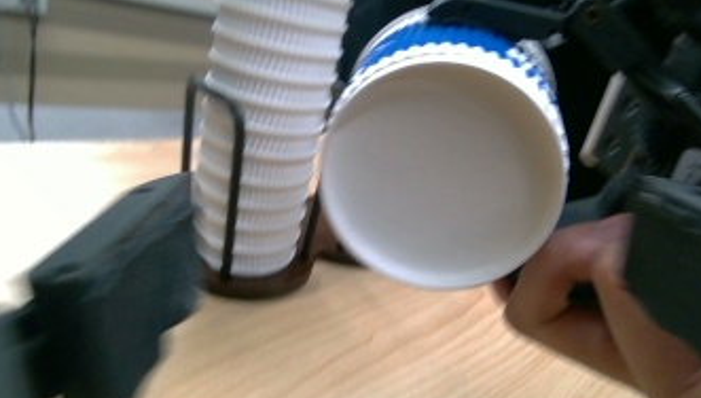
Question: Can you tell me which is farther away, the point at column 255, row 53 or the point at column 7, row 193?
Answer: the point at column 7, row 193

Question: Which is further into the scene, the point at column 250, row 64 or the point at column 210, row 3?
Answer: the point at column 210, row 3

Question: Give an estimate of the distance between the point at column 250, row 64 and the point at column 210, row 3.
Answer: 149.6 cm

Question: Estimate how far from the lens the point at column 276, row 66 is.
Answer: 25.3 cm

